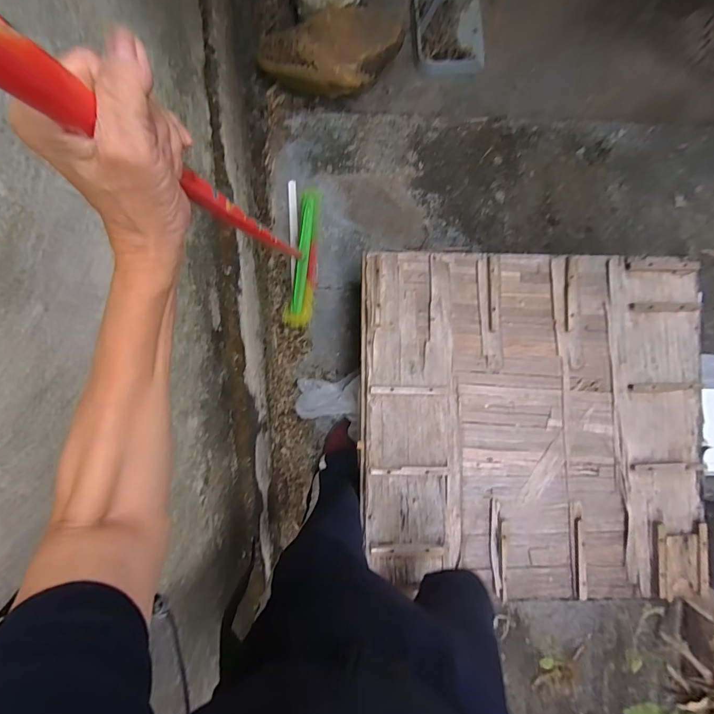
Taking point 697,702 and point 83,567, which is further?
point 697,702

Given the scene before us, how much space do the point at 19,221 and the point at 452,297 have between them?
0.837 m

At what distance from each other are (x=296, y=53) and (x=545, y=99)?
2.800ft

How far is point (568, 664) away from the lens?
1.257m

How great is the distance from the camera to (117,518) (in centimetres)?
24.5

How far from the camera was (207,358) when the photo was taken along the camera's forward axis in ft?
2.222

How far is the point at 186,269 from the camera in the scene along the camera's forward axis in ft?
1.989

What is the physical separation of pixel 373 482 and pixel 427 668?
597 mm

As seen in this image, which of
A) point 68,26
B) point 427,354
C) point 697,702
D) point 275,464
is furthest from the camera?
point 275,464

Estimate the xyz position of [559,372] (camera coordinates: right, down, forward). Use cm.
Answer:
(50.4, 3.6, 96.5)

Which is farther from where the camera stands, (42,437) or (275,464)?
(275,464)

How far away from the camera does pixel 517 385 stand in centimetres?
95.9

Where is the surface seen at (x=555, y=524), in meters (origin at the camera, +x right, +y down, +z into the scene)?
(0.487, 0.409, 0.970)

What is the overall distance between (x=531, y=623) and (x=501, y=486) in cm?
62.7

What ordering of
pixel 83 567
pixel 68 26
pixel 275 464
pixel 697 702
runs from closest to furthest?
pixel 83 567
pixel 68 26
pixel 697 702
pixel 275 464

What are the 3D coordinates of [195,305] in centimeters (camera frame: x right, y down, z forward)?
(-28.0, -9.0, 63.0)

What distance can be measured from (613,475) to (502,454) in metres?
0.282

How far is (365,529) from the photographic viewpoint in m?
0.926

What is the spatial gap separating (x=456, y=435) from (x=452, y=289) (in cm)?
35.9

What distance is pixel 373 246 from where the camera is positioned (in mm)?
1176

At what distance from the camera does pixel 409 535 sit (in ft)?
3.070

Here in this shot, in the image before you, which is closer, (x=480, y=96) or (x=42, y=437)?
(x=42, y=437)

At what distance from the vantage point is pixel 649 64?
1.401m
